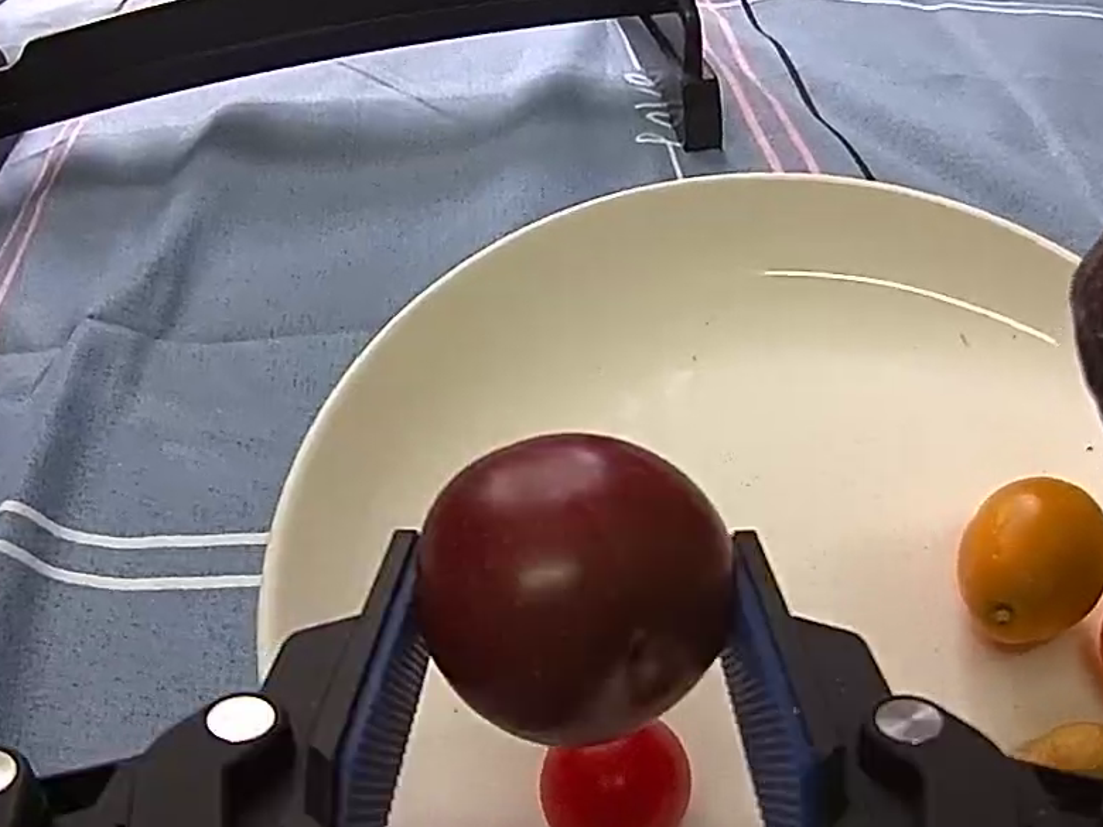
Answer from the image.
how far is the white plate near (868, 318) from the small oranges near (1031, 559) in real life
(Unit: inches) Return JSON.
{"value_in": 4.1}

For the log: distance between the blue-clothed tabletop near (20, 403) and the dark red plum near (572, 587) (inches)? Return JSON.
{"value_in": 9.5}

The dark red plum — how wide is it in reality (inches)? Return JSON.
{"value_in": 1.6}

Could you figure out which of the dark red plum and the blue-clothed tabletop is farther away? Return JSON.
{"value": "blue-clothed tabletop"}

